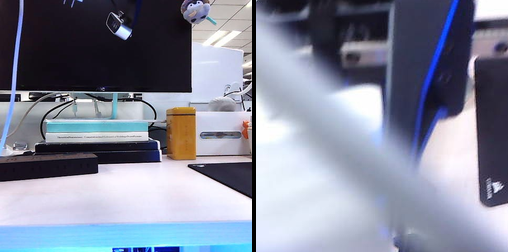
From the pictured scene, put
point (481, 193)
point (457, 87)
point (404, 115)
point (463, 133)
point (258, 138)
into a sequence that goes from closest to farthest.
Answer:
1. point (258, 138)
2. point (404, 115)
3. point (457, 87)
4. point (481, 193)
5. point (463, 133)

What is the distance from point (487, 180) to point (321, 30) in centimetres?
42.0

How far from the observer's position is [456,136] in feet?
2.01

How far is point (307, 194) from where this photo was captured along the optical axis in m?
0.09

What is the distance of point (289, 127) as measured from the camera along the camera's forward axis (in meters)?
0.09

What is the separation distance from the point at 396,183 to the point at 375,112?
0.060 feet

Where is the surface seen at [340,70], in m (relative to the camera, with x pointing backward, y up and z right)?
(-0.154, 0.023, -0.017)

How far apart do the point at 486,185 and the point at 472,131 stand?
109mm

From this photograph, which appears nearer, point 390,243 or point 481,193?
point 390,243

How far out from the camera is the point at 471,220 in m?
0.50

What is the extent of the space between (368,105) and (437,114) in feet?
0.16

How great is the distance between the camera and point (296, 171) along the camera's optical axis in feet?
0.28

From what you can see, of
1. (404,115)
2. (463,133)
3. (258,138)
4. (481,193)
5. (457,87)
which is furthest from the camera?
(463,133)

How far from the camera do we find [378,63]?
15.8cm

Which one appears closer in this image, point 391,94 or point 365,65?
point 391,94

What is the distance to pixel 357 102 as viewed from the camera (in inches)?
3.81

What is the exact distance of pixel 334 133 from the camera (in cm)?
8.9

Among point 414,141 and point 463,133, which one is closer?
point 414,141

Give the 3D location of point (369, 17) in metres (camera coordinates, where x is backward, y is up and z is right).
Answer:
(-0.148, 0.043, -0.005)

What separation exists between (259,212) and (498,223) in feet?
1.40

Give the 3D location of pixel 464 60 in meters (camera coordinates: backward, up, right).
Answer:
(-0.140, 0.024, 0.031)

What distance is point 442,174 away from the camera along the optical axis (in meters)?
0.58
